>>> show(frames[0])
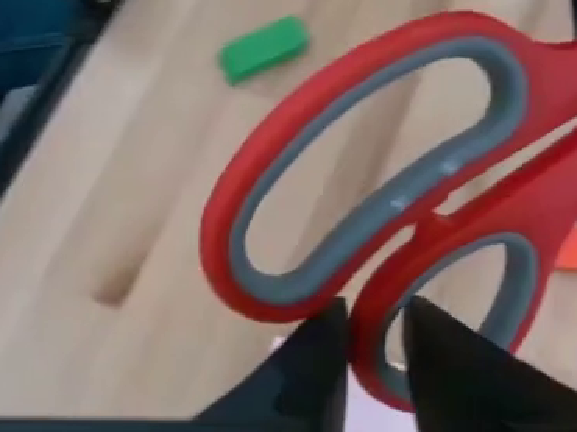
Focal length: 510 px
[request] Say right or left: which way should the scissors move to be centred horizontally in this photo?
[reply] left
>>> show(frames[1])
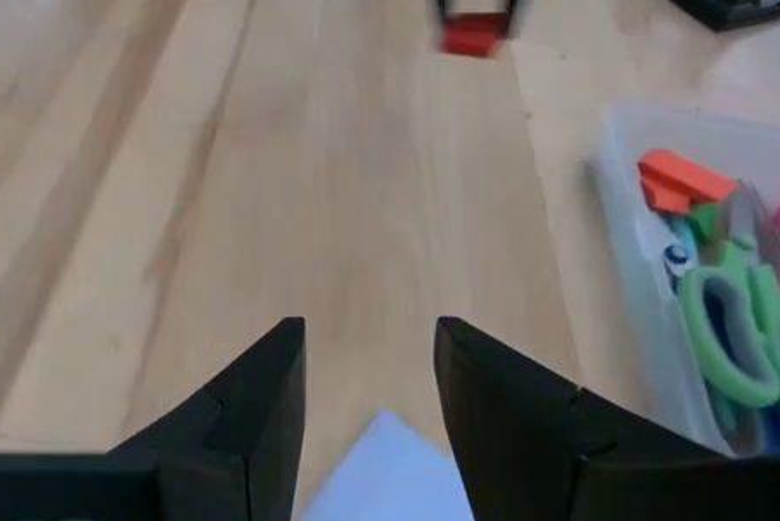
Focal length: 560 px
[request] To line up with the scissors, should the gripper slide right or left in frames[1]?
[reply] right
